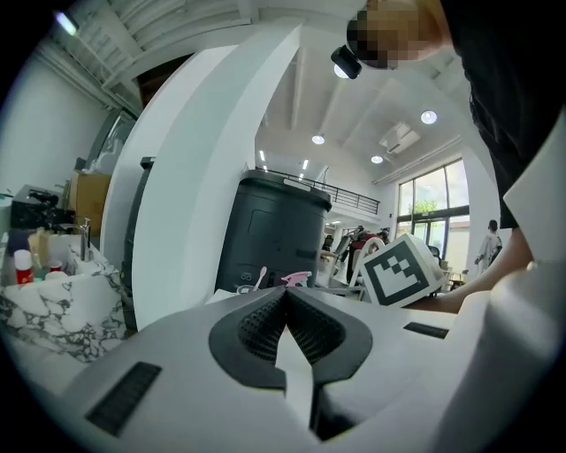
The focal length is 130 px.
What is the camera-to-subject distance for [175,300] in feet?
0.89

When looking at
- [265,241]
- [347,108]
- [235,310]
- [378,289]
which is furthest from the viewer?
[347,108]

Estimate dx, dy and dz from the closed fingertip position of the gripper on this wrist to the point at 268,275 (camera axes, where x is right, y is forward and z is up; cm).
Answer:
(-8.2, 49.2, -18.8)

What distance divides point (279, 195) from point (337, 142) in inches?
280.09

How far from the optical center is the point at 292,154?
21.229 ft

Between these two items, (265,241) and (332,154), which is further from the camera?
(332,154)

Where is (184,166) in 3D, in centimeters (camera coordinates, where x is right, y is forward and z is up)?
(-26.4, 29.0, 15.3)

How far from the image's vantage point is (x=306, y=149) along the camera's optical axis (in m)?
6.24

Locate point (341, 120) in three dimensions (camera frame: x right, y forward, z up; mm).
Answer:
(2494, 4673, 4487)

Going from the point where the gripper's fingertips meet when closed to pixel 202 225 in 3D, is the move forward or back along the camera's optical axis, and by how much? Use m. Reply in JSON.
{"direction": "forward", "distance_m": 0.226}

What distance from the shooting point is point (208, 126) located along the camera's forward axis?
29.8 centimetres

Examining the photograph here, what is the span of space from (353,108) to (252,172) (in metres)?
6.18

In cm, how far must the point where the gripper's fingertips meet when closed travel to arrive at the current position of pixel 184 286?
34.8

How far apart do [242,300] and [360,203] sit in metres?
7.84

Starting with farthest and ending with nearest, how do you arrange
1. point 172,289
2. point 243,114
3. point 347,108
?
1. point 347,108
2. point 243,114
3. point 172,289

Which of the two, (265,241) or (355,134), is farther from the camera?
(355,134)

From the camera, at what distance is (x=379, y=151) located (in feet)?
17.21

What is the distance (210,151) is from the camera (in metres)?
0.29

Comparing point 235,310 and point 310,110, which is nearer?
point 235,310

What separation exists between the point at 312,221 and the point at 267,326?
0.63 metres

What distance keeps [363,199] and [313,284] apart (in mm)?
7430

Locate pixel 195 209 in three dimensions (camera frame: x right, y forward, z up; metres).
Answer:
(-0.217, 0.290, 0.037)

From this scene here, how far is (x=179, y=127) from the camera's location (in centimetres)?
29.6

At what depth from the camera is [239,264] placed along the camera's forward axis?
0.58 meters

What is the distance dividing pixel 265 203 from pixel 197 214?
34.1 centimetres

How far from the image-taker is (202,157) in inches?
11.53

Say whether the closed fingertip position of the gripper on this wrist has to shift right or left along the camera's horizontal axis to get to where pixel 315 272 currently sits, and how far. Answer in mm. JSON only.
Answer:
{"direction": "right", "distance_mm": 161}
